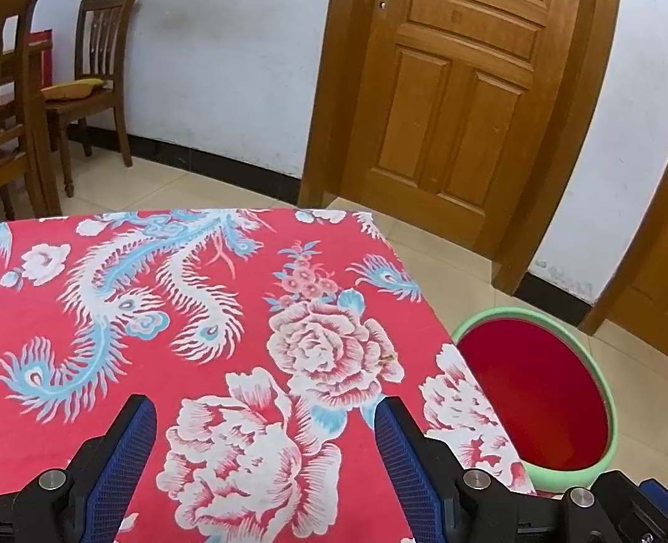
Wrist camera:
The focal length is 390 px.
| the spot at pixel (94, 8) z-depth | 51.6 inches |
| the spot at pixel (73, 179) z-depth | 61.6 inches |
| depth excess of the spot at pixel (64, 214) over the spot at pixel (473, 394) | 39.9 inches |
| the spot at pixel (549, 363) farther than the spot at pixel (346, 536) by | 10.7 inches |
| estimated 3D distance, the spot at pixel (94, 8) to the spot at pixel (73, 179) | 35.9 inches |
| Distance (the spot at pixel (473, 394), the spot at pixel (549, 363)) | 9.4 inches |
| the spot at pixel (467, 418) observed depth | 11.6 inches |
